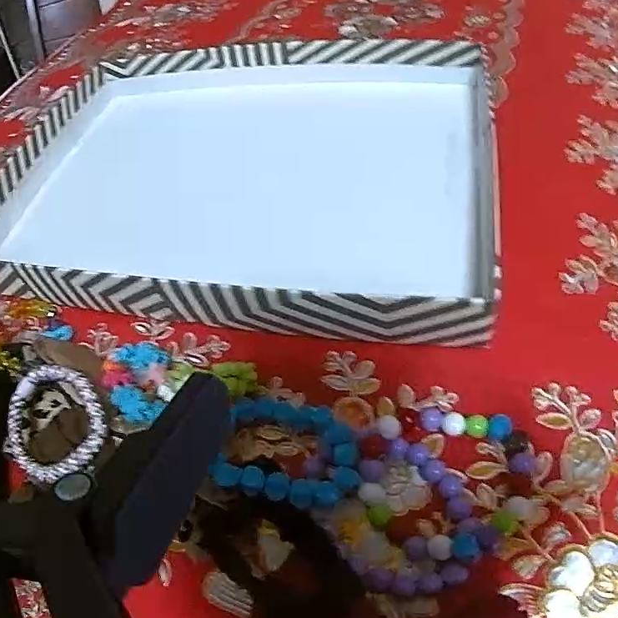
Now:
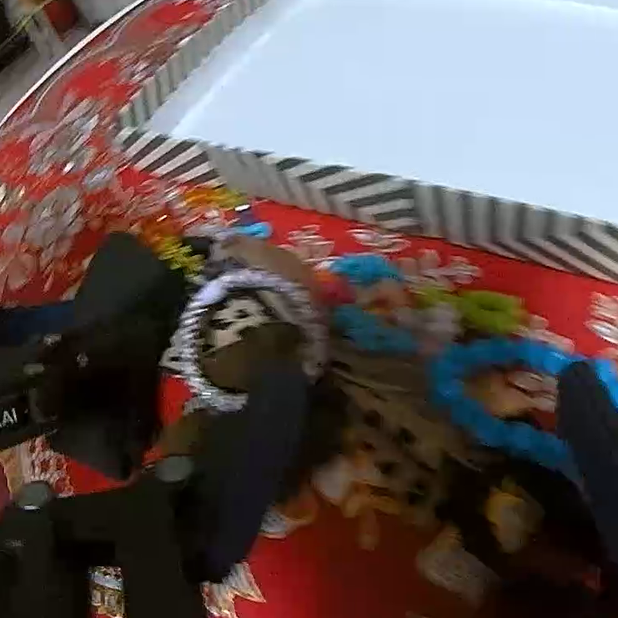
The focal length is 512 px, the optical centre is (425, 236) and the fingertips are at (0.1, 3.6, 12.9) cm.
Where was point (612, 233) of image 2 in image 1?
[310, 299]
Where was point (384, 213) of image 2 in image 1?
[147, 307]
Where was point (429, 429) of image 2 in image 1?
[190, 479]
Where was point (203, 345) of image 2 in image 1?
[29, 431]
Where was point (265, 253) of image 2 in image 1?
[60, 351]
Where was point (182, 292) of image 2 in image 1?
[9, 390]
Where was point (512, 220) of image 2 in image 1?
[235, 301]
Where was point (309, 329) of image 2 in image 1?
[91, 408]
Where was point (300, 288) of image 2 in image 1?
[82, 376]
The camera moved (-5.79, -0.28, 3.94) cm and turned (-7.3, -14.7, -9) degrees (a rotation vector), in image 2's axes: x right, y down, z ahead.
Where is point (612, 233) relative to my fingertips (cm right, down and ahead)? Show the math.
Match in image 1: (310, 299)
Lens distortion: small
Without the rotation = (310, 299) rotated by (7.3, 14.7, 9) degrees = (440, 225)
Shift in x = 440 - 612 = -172 px
Pixels from centre = 440 - 425 = 15 px
Depth = (focal length * move right - pixels from centre * move ahead) / shift = (512 * (-5.79) - 15 * 3.94) / (-172) = (-2964.48 - 59.1) / (-172) = -3023.58 / (-172) = 17.6 cm
Right of the camera: about 6.7 cm
Down from the camera: about -0.1 cm
Offset = (right, down, depth) - fingertips = (6.7, -0.1, 17.6) - (0.1, 3.6, 12.9) = (6.6, -3.7, 4.7) cm
Between the fingers? no
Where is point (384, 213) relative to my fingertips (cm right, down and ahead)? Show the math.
Match in image 1: (147, 307)
Lens distortion: too large to triangulate
Depth by eye: about 20.8 cm
Right of the camera = (x - centre x) * depth / focal length = (384 - 425) * 20.8 / 512 = -1.7 cm
Down from the camera = (y - centre y) * depth / focal length = (213 - 236) * 20.8 / 512 = -0.9 cm
Offset = (right, down, depth) - fingertips = (-1.7, -0.9, 20.8) - (0.1, 3.6, 12.9) = (-1.8, -4.5, 7.9) cm
Between the fingers? no
